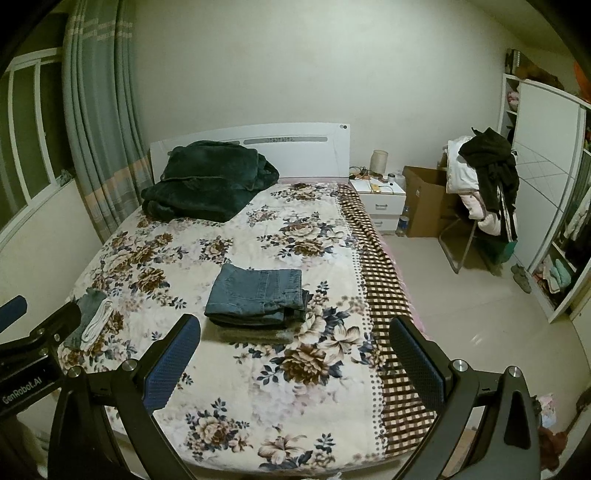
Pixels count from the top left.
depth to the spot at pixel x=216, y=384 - 22.5 inches.
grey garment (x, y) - x=255, y=335
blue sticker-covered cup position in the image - Not in view.
